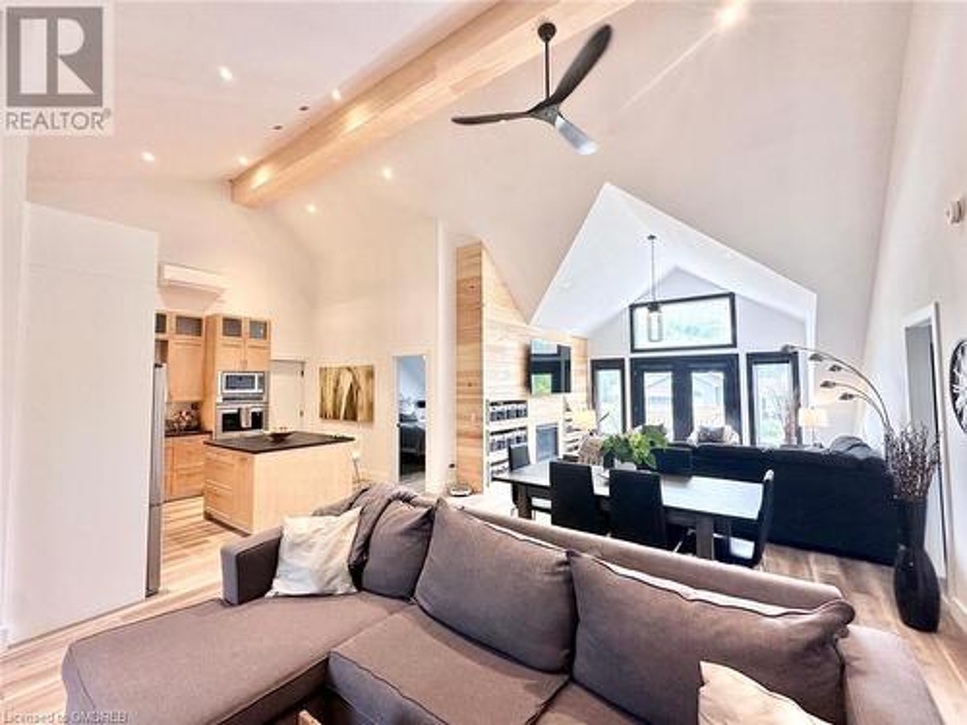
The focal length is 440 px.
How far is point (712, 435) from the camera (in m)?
5.621
